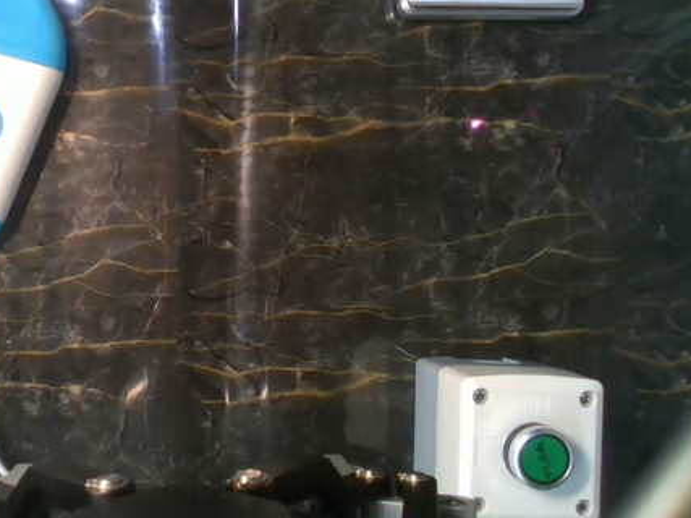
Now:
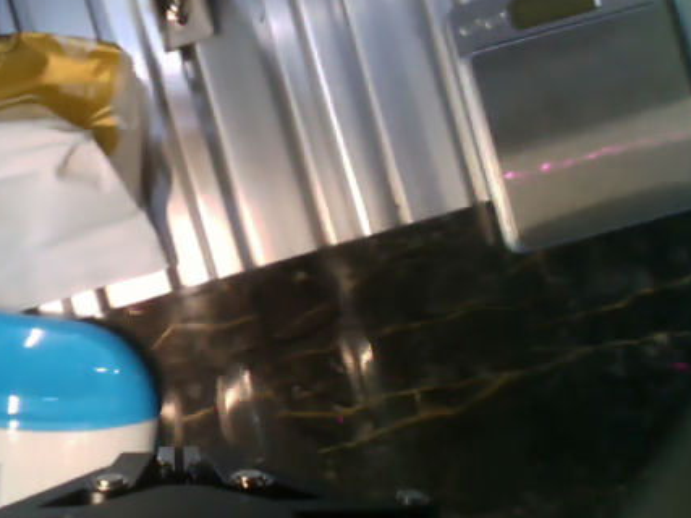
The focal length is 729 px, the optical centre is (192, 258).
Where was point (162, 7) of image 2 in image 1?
out of view
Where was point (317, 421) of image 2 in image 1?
[202, 123]
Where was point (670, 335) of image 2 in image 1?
[517, 124]
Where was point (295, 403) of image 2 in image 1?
[186, 102]
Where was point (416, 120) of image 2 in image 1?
out of view
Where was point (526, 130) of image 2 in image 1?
out of view
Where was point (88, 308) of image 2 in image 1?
out of view
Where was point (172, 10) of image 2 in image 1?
out of view
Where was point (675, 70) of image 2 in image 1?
out of view
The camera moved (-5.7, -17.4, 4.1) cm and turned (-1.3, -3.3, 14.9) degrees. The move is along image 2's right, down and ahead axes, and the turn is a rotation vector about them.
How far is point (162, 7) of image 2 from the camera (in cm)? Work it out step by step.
In image 1: out of view, so can't triangulate
Depth by eye ≈ 37.0 cm
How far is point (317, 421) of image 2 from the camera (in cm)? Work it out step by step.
In image 1: (202, 123)
Lens distortion: small
Without the rotation = (202, 123) rotated by (1.3, 3.3, -14.9) degrees = (206, 102)
Disparity in y = 102 - 421 = -319 px
Pixels from centre = 102 - 258 = -156 px
Depth = (focal length × move down - pixels from centre × move ahead) / disparity = (729 × (-17.4) - (-156) × 4.1) / (-319) = (-12684.6 - (-639.6)) / (-319) = -12045 / (-319) = 37.8 cm
